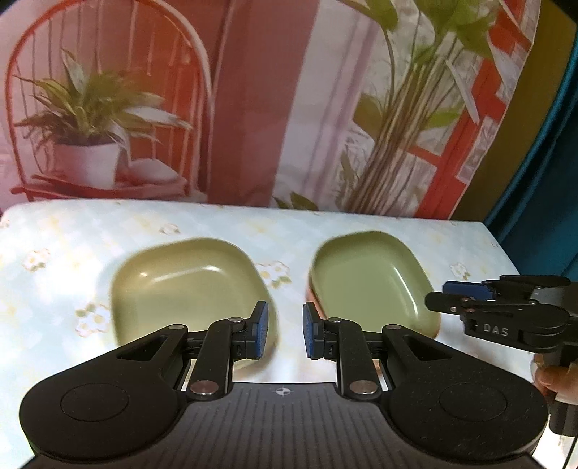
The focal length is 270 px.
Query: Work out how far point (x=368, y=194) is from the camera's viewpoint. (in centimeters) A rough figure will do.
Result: Its depth is about 43 centimeters.
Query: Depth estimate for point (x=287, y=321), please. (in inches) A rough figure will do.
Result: I'd say 10 inches.
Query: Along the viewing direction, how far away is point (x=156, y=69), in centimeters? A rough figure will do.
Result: Looks like 25 centimeters.
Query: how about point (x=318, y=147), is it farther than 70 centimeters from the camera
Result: no
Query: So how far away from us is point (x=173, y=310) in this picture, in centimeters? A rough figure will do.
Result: It's 22 centimeters away.
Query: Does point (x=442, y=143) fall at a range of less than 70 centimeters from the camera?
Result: yes
